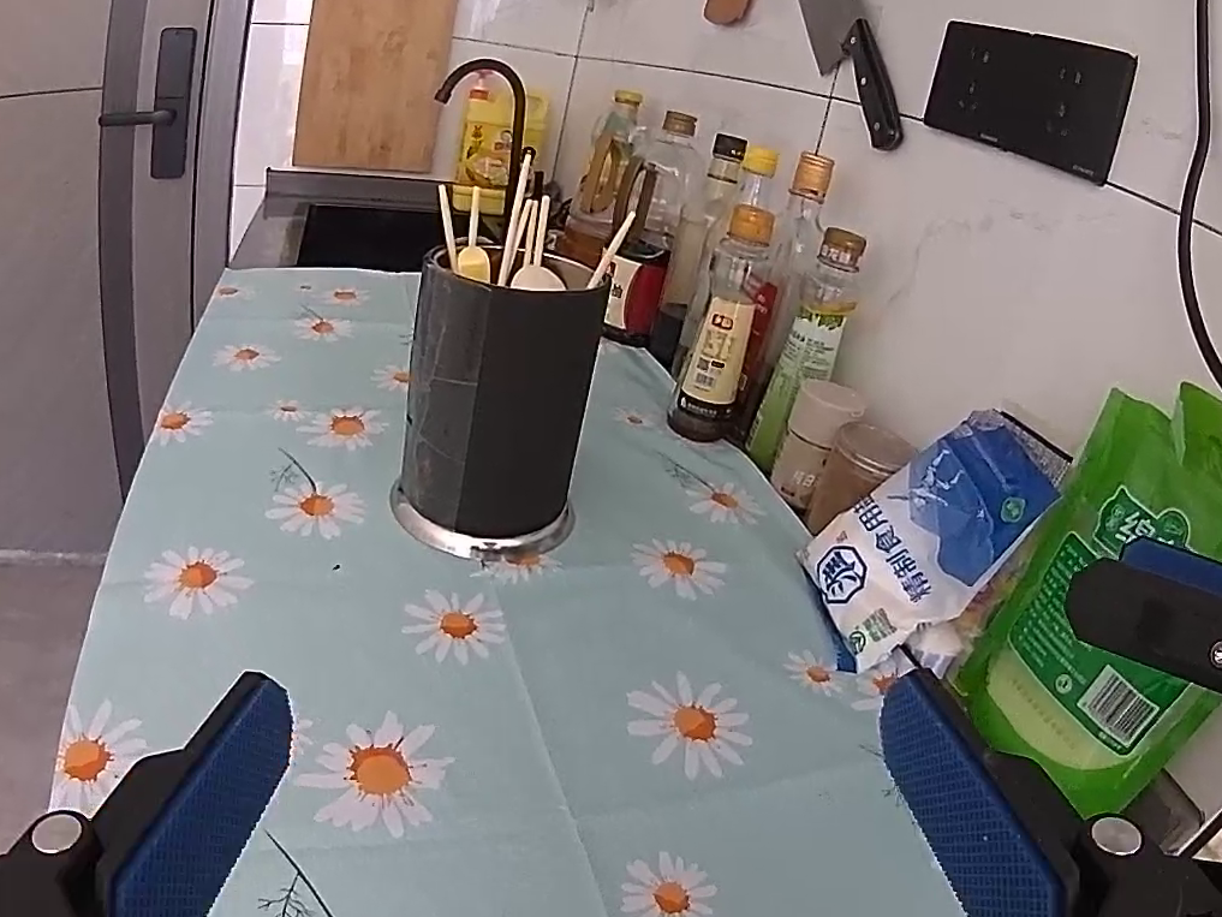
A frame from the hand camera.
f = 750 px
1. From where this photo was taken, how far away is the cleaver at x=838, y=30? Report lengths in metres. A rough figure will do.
0.55 metres.
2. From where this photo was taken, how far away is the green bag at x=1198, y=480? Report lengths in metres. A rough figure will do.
0.28 metres.
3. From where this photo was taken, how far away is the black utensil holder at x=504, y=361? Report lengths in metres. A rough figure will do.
0.38 metres.
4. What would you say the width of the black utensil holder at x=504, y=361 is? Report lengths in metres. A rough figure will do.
0.10 metres.
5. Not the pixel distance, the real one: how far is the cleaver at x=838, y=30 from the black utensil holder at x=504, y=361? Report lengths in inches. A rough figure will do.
18 inches.
